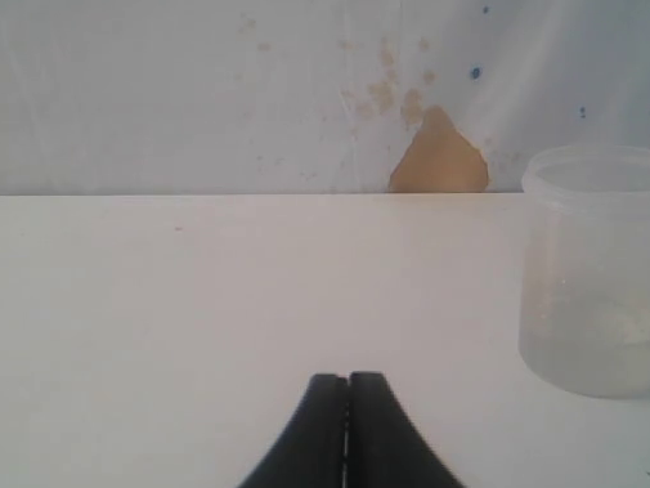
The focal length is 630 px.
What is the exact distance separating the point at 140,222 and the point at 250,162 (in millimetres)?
135

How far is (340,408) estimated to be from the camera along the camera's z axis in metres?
0.099

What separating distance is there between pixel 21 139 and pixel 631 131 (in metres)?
0.662

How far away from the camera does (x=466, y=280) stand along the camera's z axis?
54.1 cm

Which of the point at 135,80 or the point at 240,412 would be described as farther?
the point at 135,80

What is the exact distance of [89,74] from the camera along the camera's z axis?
2.224 feet

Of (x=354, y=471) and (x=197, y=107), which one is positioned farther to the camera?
(x=197, y=107)

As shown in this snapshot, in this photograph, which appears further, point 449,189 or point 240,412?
point 449,189

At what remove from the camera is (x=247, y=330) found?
484mm

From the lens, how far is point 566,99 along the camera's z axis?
648 millimetres

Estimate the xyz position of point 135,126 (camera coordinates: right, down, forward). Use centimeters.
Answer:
(-20.8, -12.9, 70.3)

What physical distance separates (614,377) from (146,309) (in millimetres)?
350

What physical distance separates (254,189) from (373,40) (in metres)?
0.214

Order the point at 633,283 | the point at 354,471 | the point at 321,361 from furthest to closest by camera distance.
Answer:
the point at 321,361 → the point at 633,283 → the point at 354,471

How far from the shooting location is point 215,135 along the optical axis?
0.700m

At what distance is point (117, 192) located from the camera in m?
0.745

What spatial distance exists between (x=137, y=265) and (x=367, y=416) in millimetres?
522

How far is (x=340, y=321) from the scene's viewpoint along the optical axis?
1.608 ft

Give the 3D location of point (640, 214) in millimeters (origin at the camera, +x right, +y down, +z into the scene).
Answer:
(170, -16, 340)

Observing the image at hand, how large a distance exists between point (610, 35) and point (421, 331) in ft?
1.200

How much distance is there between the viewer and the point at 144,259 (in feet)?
1.967

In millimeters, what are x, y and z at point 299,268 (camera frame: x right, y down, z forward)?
(-23, 22, 572)

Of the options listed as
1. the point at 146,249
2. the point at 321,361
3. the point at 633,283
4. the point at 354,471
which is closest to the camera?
the point at 354,471
